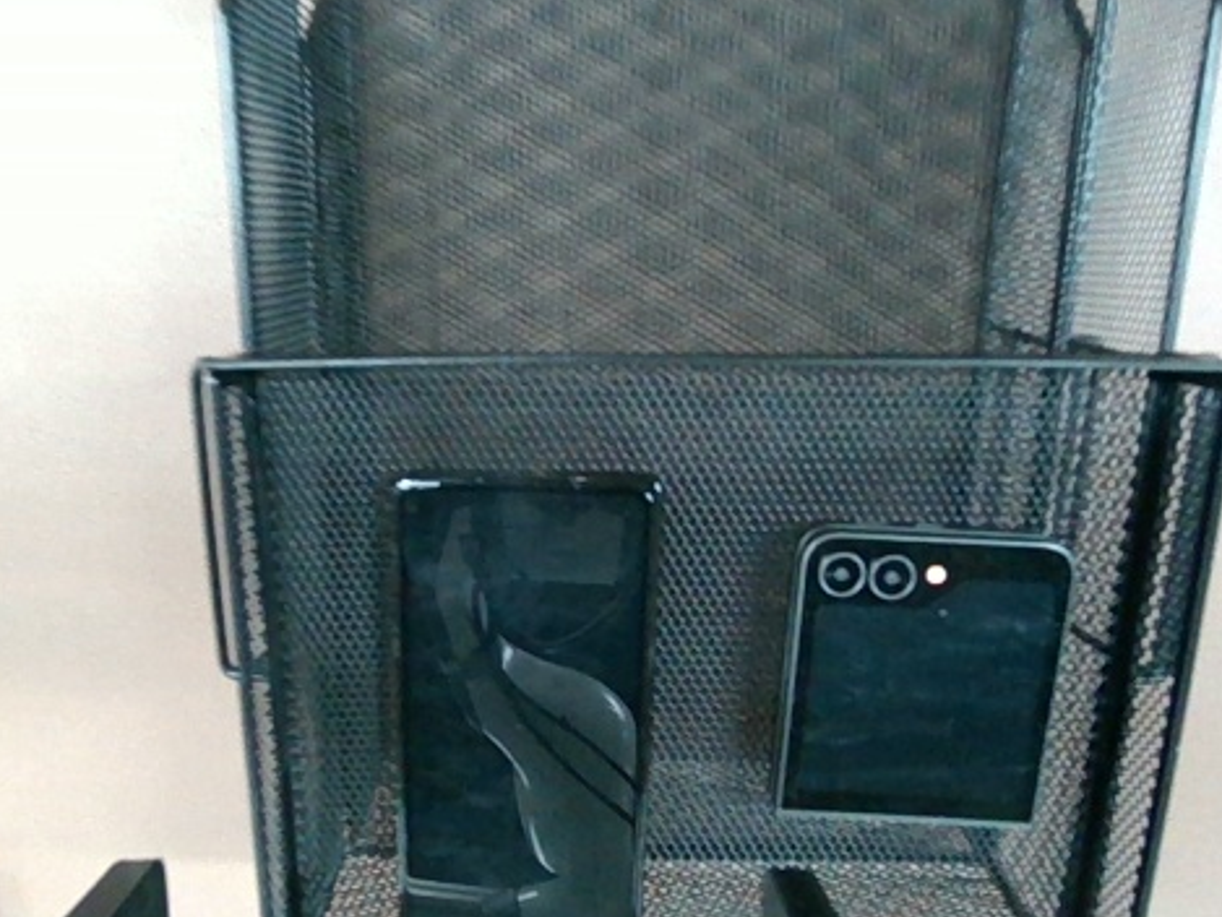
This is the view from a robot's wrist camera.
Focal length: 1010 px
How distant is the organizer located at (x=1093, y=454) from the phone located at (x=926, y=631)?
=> Just about 0.08 metres.
